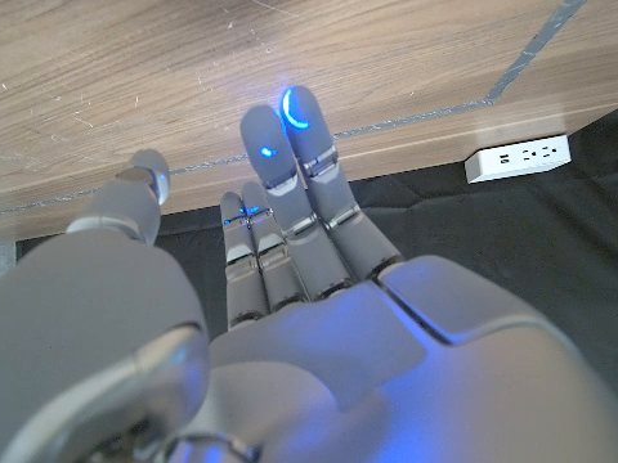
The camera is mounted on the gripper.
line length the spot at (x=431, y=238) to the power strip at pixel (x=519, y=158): 19.0cm.
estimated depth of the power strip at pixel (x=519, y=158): 55.0cm.
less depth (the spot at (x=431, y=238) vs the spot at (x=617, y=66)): The spot at (x=617, y=66).
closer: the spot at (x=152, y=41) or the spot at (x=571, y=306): The spot at (x=152, y=41).
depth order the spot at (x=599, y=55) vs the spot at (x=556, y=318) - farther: The spot at (x=556, y=318).
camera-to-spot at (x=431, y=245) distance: 61.6cm.
